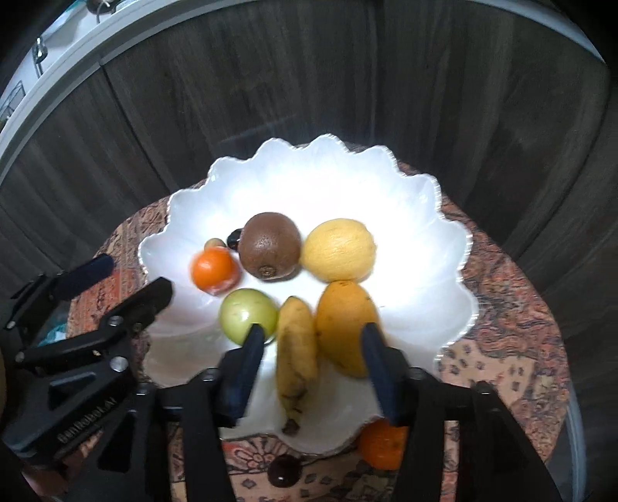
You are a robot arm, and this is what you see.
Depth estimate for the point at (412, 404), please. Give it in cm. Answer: 6.5 cm
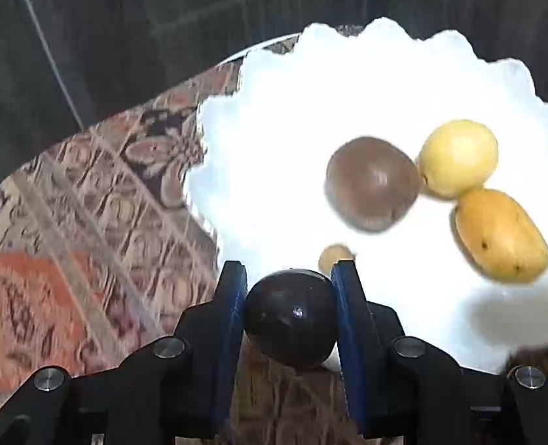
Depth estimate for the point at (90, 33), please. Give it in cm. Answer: 33.8 cm
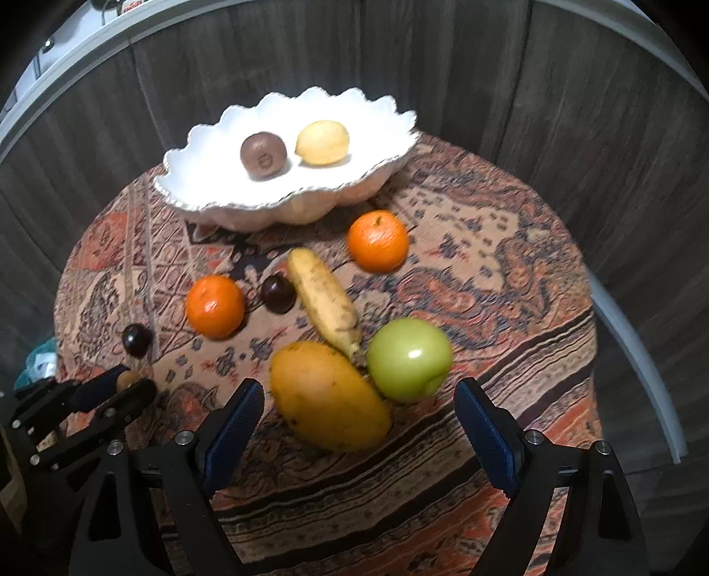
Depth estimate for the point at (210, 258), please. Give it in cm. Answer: 22.7 cm
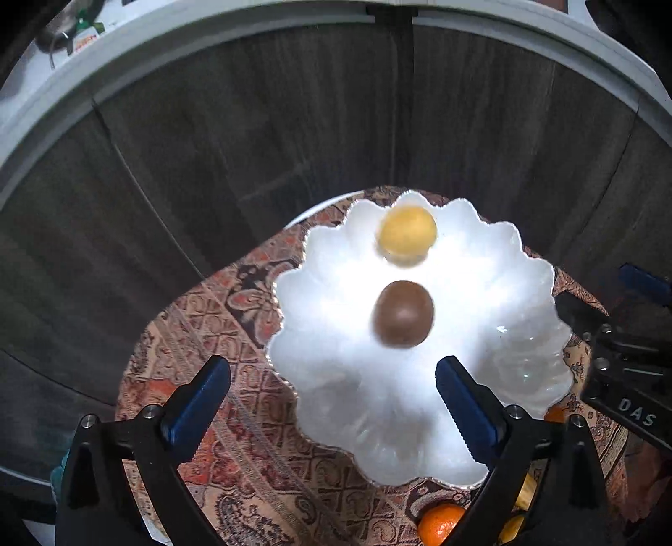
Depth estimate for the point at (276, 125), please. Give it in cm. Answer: 30.2 cm
